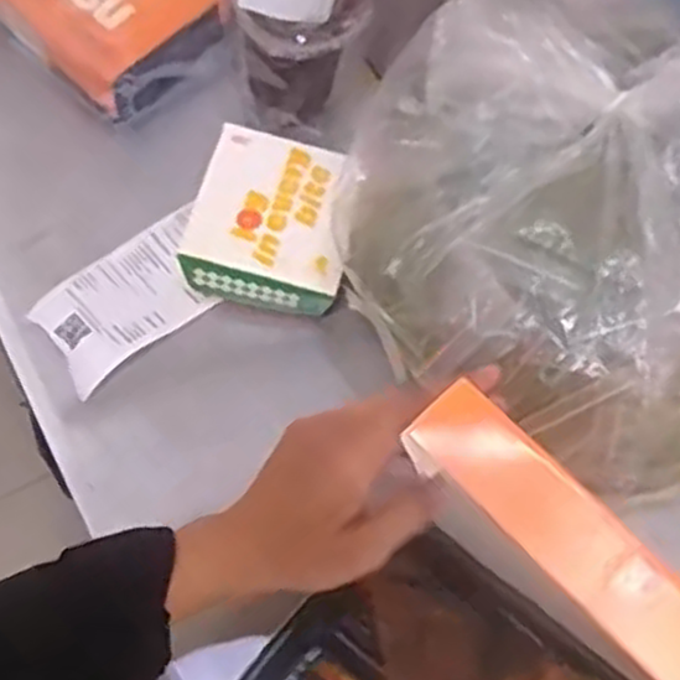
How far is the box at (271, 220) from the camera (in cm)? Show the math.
Edge pixels: (294, 140), (248, 305)
Actual size ≈ 11.6 cm
Apparent size = √((294 - 248)² + (305 - 140)²) = 171 px
Focal length ≈ 930 px
Depth = focal length · actual size / apparent size = 930 · 11.6 / 171 = 63.1 cm
